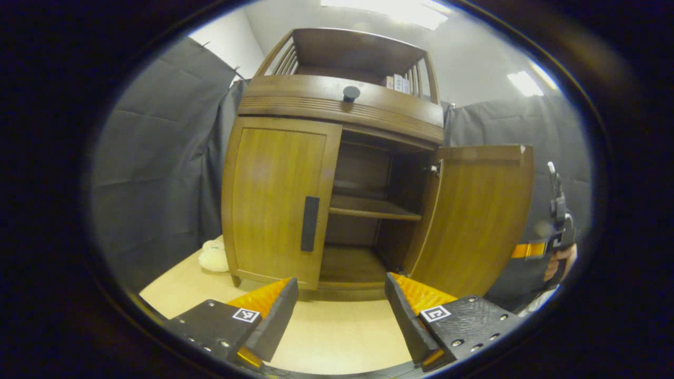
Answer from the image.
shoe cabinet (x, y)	[337, 100]
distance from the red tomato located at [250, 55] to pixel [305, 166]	red tomato not found
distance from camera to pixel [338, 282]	48 cm
